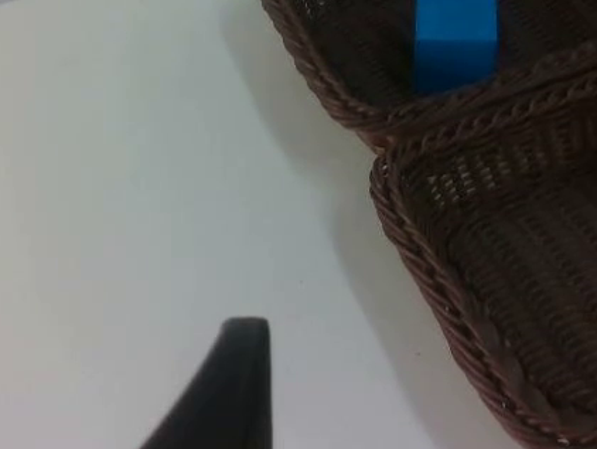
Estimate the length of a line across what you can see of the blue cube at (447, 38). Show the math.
Actual size ≈ 4.9 cm
Endpoints: (415, 38), (497, 38)
Size in the image = 497 - 415 = 82 px
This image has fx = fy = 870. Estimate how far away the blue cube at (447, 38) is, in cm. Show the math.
Depth = focal length · actual size / size in the image = 870 · 4.9 / 82 = 52.0 cm
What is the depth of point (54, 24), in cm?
66.7
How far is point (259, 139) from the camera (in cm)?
57.6
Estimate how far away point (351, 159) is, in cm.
55.9
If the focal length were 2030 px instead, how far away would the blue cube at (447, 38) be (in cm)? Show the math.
Depth = focal length · actual size / size in the image = 2030 · 4.9 / 82 = 121.3 cm
